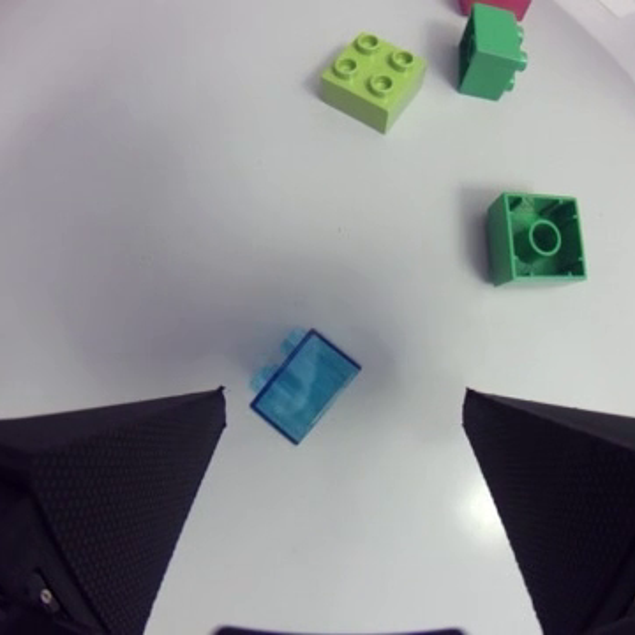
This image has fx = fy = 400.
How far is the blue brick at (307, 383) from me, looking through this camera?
0.117 meters

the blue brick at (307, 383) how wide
0.020 meters

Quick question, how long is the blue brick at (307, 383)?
0.031 meters

